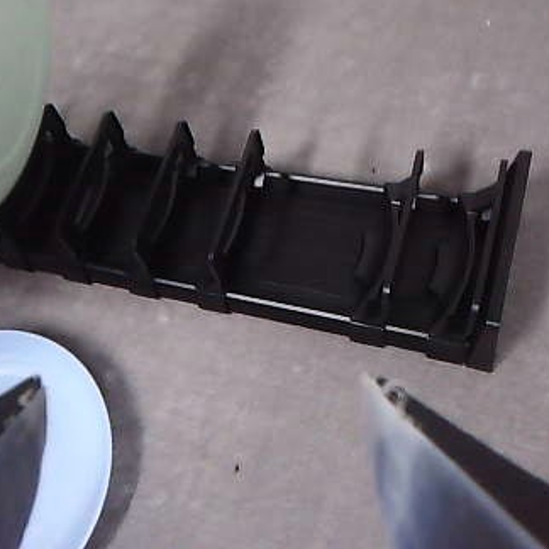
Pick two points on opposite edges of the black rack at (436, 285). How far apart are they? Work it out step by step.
Actual size ≈ 13.0 cm
Edges: (222, 311), (256, 131)
Size in the image = √((256 − 222)² + (311 − 131)²) = 183 px
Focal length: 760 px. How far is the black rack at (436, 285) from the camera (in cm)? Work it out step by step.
Depth = focal length × actual size / size in the image = 760 × 13.0 / 183 = 54.0 cm
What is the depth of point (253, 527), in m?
0.48
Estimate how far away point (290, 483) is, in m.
0.49
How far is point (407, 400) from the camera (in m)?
0.12
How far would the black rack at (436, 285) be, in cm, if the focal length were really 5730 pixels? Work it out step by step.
Depth = focal length × actual size / size in the image = 5730 × 13.0 / 183 = 407.0 cm
